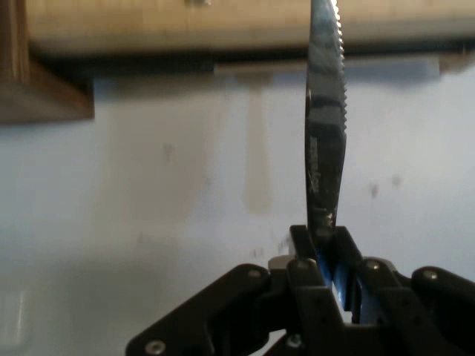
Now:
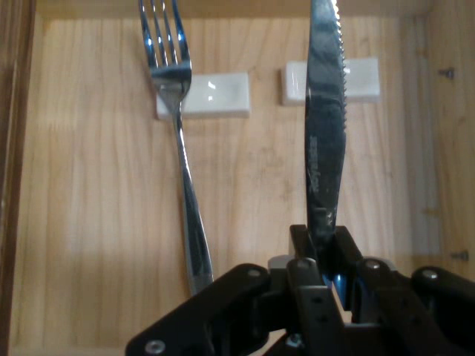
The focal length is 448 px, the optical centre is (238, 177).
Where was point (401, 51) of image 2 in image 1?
out of view
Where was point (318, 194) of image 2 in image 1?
moved
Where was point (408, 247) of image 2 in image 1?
out of view
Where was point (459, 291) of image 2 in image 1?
on the gripper
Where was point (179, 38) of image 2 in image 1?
out of view
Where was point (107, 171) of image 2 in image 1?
out of view
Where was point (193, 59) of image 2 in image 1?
out of view
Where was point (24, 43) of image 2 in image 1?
out of view
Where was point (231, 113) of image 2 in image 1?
out of view
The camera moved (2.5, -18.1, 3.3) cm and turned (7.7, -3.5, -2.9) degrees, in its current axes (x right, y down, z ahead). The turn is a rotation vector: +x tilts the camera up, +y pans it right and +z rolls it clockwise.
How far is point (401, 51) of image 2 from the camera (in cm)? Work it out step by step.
Match in image 1: out of view, so can't triangulate
Depth ≈ 38.0 cm
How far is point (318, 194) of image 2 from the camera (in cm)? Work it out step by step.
Match in image 1: it moved, so can't triangulate
Depth ≈ 17.3 cm
